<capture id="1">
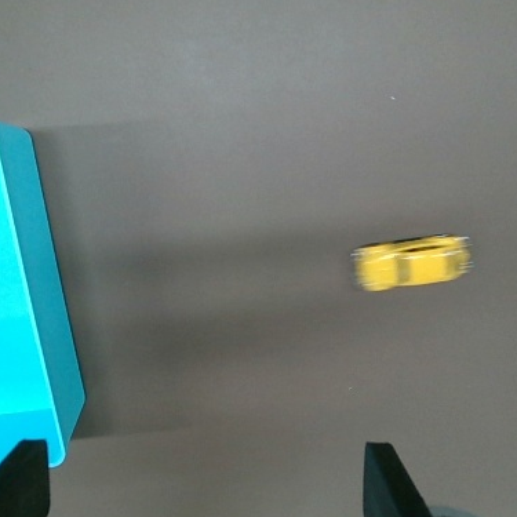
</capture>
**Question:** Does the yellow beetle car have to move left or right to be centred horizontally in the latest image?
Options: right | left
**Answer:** left

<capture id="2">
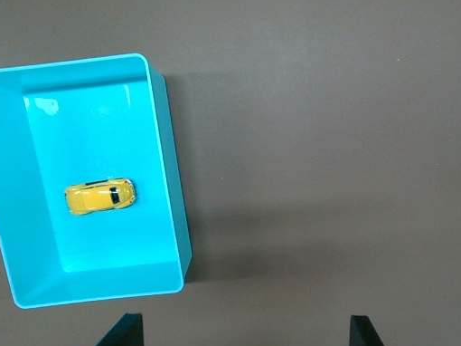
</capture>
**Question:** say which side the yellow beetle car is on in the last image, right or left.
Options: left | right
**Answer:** left

